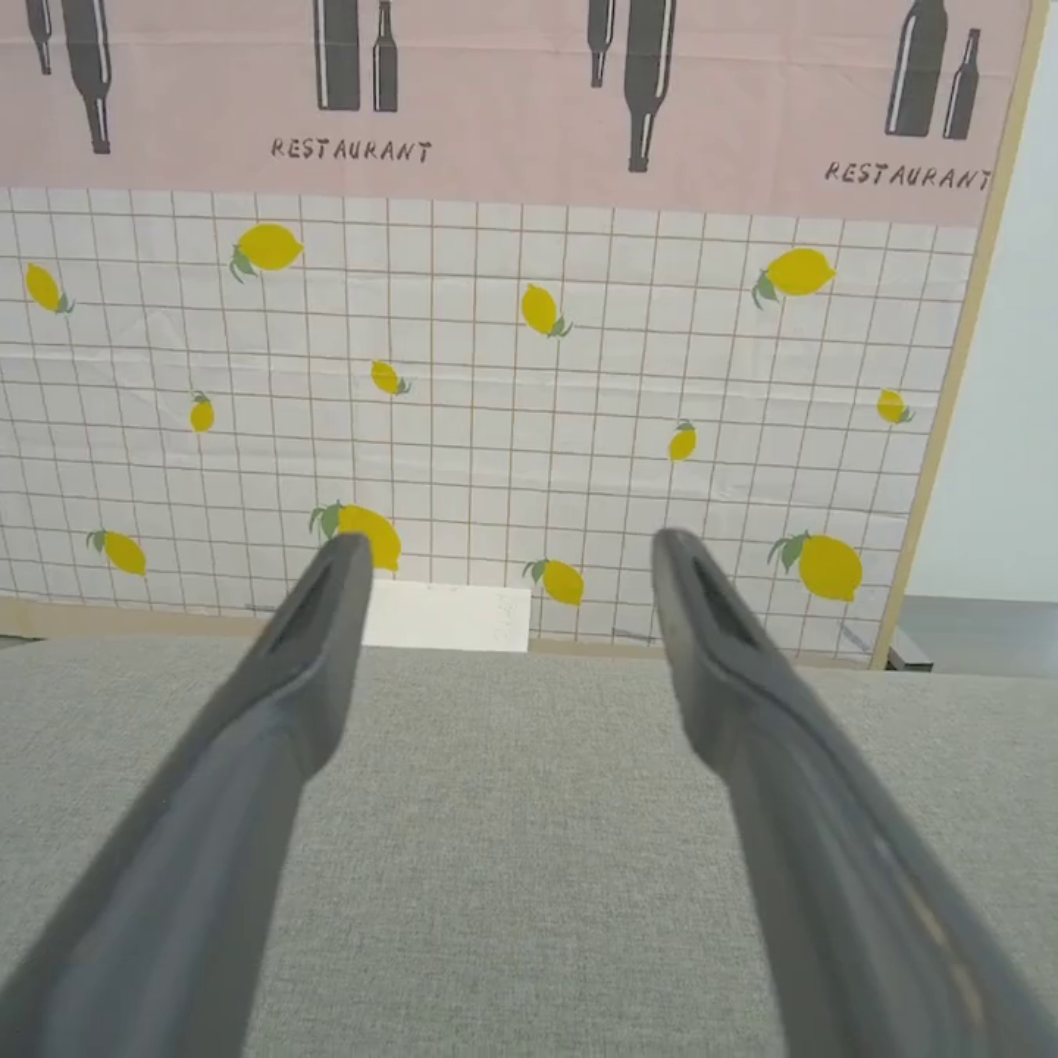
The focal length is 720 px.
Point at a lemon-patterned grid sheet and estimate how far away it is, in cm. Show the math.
Location: (490, 384)
Endpoints: (408, 578), (432, 201)
Size in the image = √((432 − 408)² + (578 − 201)²) = 378 px
True size ≈ 45.5 cm
Depth = focal length × true size / size in the image = 720 × 45.5 / 378 = 86.7 cm
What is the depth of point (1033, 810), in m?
0.302
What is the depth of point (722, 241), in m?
0.764
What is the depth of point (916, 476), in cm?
83.8
